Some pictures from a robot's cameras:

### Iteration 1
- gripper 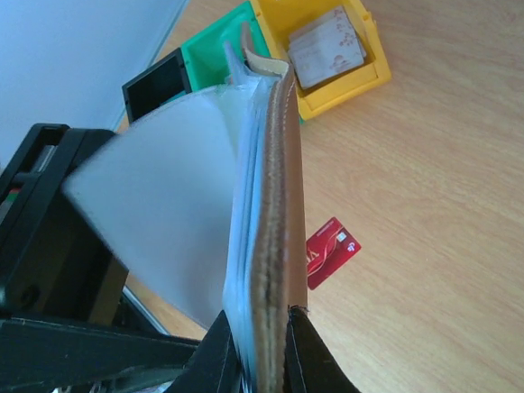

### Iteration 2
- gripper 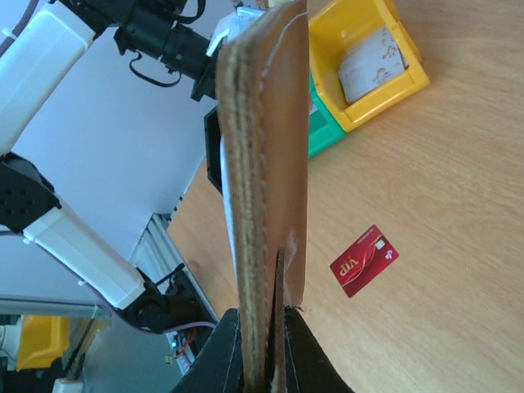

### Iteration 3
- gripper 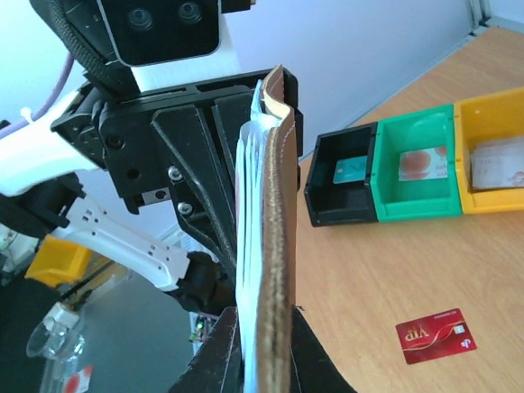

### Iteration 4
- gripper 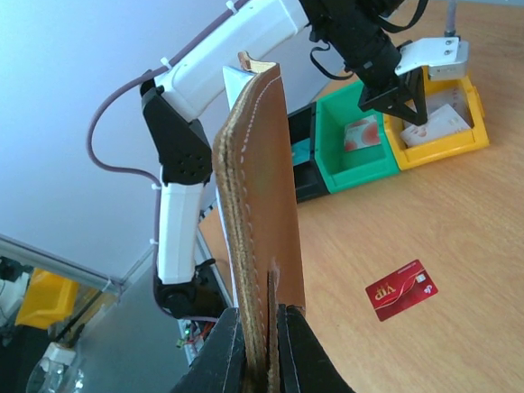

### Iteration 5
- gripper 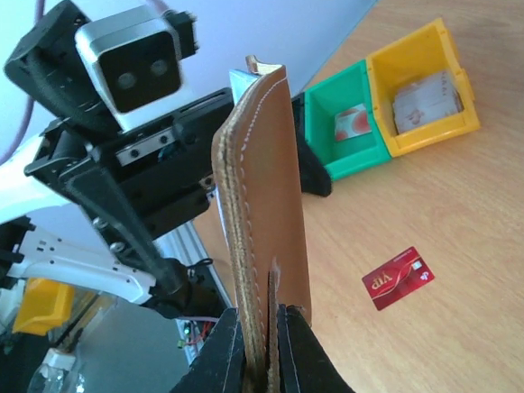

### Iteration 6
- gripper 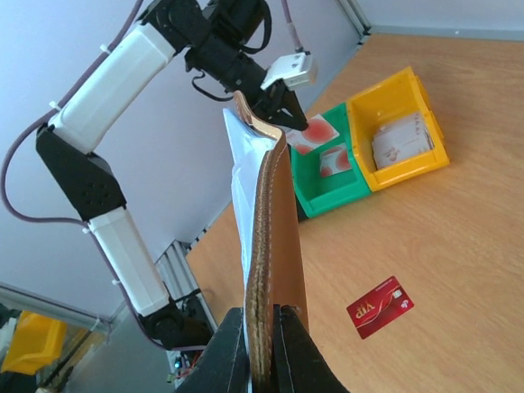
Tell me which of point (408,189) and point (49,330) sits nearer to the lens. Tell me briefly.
Point (408,189) is closer to the camera.
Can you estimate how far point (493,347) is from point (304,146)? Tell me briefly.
They're about 38.2 cm apart.
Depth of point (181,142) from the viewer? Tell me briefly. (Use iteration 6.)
About 82.7 cm from the camera.
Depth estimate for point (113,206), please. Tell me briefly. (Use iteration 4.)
Roughly 83.7 cm.
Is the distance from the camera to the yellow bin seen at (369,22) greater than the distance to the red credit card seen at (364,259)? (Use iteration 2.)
yes
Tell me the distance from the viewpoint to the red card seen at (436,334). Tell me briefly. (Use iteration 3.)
Depth: 45.4 cm.
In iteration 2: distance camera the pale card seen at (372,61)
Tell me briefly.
49.6 cm.
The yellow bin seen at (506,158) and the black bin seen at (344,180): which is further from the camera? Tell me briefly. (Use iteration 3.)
That would be the black bin.
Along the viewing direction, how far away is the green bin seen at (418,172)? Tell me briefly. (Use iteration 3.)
It's about 61.2 cm away.
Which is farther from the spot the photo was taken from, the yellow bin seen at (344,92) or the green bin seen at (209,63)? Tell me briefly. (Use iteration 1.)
I think the green bin.
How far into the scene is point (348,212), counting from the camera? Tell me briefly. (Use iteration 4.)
59.4 cm from the camera.
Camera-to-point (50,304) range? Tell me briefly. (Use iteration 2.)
Close to 83.3 cm.
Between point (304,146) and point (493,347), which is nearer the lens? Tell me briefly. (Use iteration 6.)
Should be point (493,347).
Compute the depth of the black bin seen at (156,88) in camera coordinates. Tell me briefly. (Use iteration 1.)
The camera is 57.3 cm from the black bin seen at (156,88).
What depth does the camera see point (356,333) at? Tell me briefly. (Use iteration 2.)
43.0 cm.
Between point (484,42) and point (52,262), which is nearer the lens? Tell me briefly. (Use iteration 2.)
Point (484,42), I think.
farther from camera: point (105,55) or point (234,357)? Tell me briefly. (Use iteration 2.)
The more distant is point (105,55).
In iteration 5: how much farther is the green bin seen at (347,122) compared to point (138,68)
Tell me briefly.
47.6 cm.
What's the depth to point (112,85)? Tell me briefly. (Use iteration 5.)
17.8 cm or so.
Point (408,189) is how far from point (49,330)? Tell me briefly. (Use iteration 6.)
Just about 96.2 cm.
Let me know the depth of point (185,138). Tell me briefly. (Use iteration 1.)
About 14.2 cm.
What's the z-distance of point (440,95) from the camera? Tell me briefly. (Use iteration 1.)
About 42.7 cm.
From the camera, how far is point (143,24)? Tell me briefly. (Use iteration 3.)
Point (143,24) sits about 13.1 cm away.
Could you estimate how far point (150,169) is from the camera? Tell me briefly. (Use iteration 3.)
Estimated at 17.5 cm.
